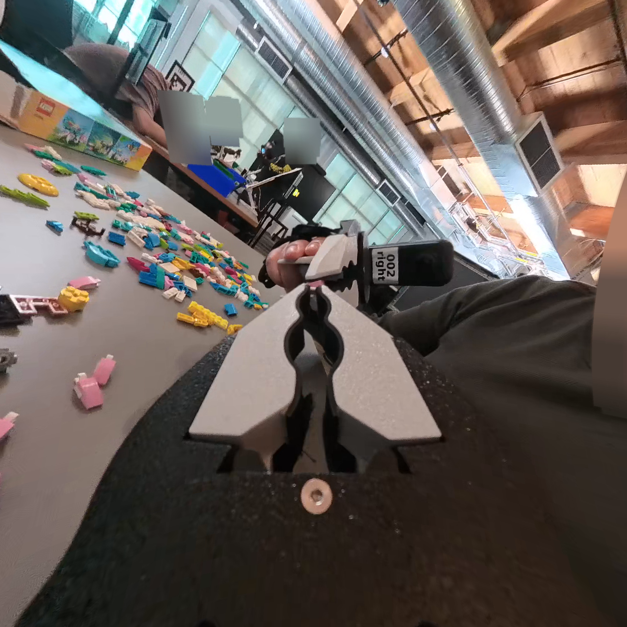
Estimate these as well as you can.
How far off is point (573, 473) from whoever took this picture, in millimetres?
182mm
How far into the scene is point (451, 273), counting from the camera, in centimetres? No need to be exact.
25cm
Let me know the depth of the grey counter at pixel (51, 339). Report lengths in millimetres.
164mm
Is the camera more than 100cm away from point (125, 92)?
yes
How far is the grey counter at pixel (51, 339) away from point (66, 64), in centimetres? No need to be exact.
219cm
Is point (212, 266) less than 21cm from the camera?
no
